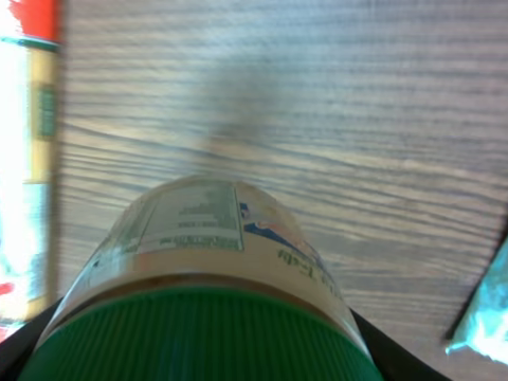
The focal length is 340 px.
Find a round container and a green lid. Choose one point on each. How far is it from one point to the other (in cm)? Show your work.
Round container: pixel (202, 301), depth ≈ 5.7 cm
Green lid: pixel (179, 332), depth ≈ 5.3 cm
Gap across the image ≈ 0.5 cm
Depth gap = 5.7 − 5.3 = 0.4 cm
Total distance = √(gap across the image² + depth gap²) = √(0.5² + 0.4²) = 0.6 cm
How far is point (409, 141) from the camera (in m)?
0.20
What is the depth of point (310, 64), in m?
0.20
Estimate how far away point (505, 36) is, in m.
0.19
